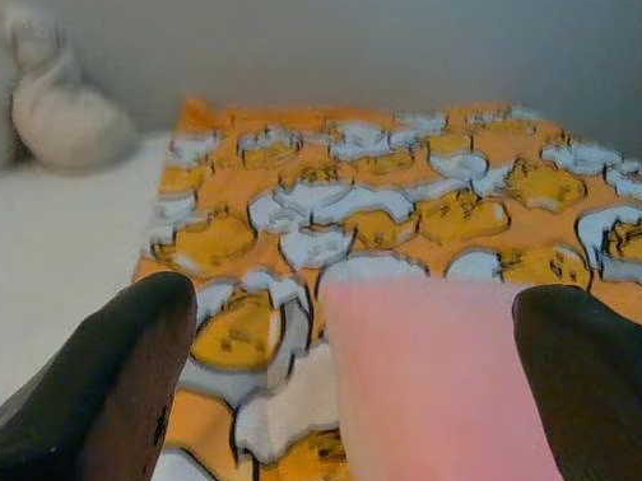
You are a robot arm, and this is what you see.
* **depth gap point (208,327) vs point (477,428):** 27.8 centimetres.
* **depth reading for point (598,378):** 7.5 centimetres.
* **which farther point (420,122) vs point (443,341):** Point (420,122).
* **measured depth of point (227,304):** 55.4 centimetres.
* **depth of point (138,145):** 101.9 centimetres.
